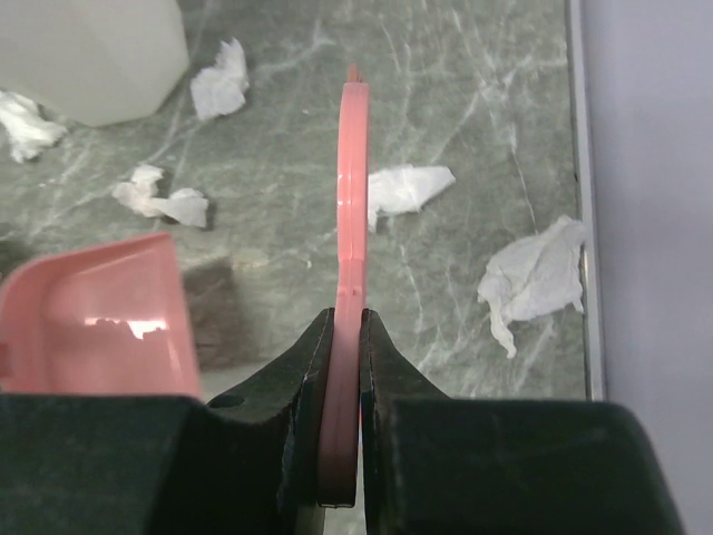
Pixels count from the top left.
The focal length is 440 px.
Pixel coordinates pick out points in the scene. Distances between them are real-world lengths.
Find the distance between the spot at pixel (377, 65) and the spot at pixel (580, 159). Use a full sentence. The vector from the spot at pixel (377, 65) to the spot at pixel (580, 159) has a length of 22.5 cm.
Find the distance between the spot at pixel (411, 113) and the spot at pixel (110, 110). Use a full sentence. The vector from the spot at pixel (411, 113) to the spot at pixel (110, 110) has a length of 28.7 cm.
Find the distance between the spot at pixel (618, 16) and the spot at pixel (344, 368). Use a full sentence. The vector from the spot at pixel (618, 16) to the spot at pixel (344, 368) has a length of 47.8 cm.
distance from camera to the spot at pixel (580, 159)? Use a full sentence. The distance between the lens and the spot at pixel (580, 159) is 43.3 cm.
